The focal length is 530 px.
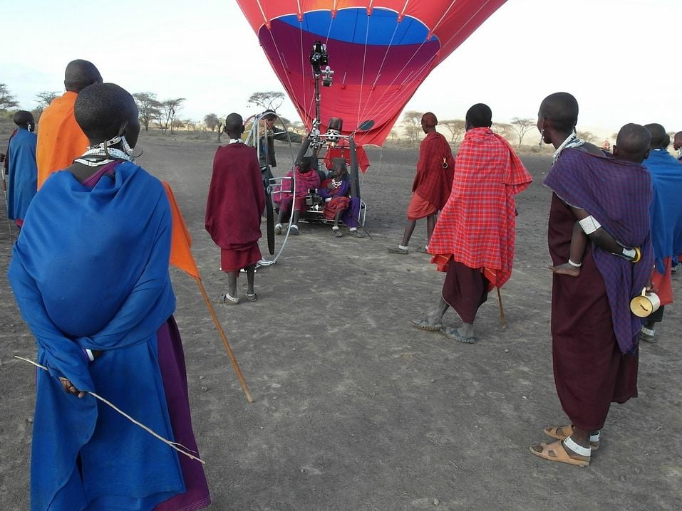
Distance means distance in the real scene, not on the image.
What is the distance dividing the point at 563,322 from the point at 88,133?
8.07ft

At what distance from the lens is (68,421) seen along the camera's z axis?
1771mm

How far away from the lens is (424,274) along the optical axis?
6600 millimetres

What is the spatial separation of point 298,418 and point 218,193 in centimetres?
261

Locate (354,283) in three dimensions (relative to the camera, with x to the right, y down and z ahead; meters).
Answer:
(0.15, 0.32, 6.05)

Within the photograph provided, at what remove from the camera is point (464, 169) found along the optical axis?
4379mm

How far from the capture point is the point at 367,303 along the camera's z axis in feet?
17.7

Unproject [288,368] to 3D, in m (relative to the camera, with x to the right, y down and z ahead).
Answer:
(-0.38, 0.83, 3.89)

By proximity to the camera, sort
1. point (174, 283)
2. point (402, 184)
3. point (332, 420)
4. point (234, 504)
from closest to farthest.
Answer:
point (234, 504) → point (332, 420) → point (174, 283) → point (402, 184)

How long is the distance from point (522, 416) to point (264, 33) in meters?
9.46

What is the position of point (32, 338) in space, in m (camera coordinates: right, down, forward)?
(-2.50, 0.67, 4.18)

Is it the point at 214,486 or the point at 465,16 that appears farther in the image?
the point at 465,16

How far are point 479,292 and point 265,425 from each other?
2196 millimetres

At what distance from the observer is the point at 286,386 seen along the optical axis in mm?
3626

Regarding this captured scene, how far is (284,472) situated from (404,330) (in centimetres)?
222

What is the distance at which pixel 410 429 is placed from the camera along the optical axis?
3.20 m

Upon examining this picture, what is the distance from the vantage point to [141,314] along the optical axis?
1691 millimetres

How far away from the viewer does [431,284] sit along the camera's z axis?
6.20 m

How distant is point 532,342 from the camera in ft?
15.1

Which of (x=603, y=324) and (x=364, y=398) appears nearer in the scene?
(x=603, y=324)

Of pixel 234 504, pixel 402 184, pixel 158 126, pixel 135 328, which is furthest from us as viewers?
pixel 158 126

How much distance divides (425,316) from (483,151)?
62.1 inches

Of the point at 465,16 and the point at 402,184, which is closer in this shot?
the point at 465,16
